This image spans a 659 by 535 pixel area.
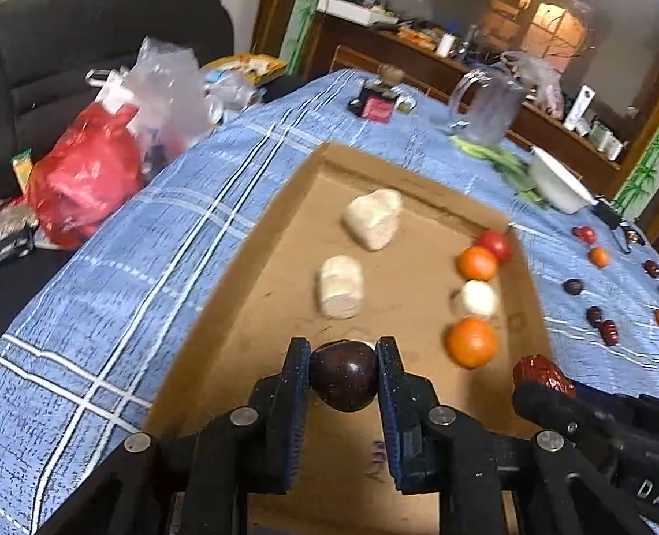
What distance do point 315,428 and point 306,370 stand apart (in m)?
0.074

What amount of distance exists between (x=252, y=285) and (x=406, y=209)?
18.2 cm

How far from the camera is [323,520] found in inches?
5.09

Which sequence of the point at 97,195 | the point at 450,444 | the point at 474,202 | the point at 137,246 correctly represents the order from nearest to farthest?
the point at 450,444 → the point at 137,246 → the point at 474,202 → the point at 97,195

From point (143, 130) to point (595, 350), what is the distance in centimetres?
81.9

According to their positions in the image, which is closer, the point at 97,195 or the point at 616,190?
the point at 97,195

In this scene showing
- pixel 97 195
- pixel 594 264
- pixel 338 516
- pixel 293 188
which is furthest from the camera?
pixel 97 195

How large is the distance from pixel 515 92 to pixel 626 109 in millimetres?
883

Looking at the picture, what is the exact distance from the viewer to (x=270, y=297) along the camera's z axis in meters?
0.212

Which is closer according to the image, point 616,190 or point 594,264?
point 594,264

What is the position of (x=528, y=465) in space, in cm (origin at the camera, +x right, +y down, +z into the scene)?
(4.4, 4.5, 6.1)

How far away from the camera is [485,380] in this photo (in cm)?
21.4

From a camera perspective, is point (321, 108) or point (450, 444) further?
point (321, 108)

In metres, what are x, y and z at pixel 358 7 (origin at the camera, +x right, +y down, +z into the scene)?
(0.088, -0.869, 0.953)

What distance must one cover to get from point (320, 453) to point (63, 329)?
14.2 cm

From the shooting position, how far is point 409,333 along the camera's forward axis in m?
0.223

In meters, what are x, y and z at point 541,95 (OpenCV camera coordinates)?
(0.662, -0.537, 0.874)

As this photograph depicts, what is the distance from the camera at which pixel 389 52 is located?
3.345 ft

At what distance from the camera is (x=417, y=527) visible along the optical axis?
0.135 m

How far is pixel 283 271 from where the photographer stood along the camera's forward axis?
0.755 feet

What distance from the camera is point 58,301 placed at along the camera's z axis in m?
0.152

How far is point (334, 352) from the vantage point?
11.3 centimetres

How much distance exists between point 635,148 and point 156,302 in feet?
4.281
